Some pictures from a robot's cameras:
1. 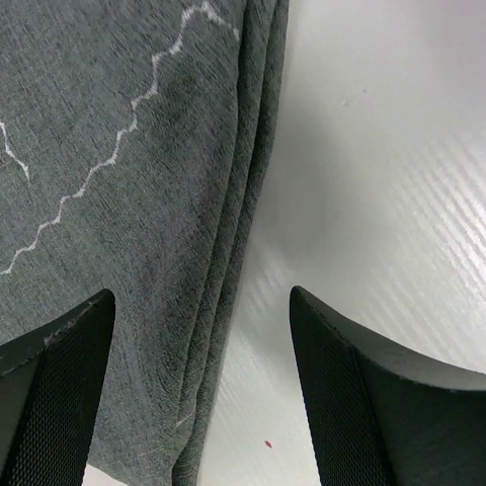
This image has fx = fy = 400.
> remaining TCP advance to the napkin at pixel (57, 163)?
6.2 centimeters
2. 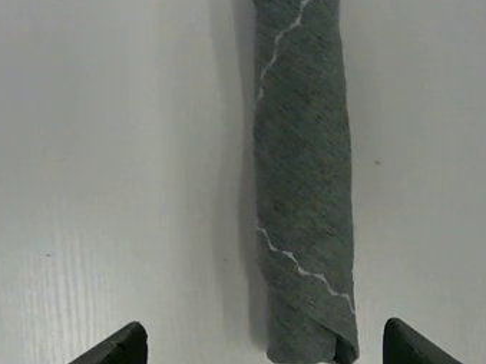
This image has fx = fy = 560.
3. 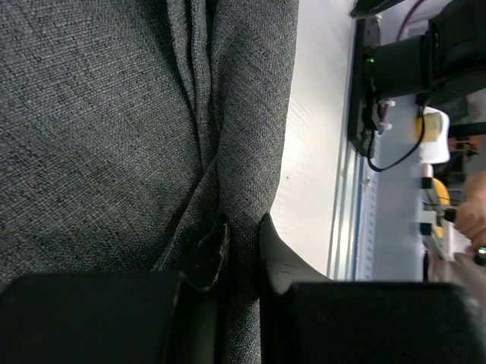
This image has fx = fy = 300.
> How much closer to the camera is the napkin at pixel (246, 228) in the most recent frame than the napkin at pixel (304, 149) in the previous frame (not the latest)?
17.6 centimeters
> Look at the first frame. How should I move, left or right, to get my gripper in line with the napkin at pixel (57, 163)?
Left
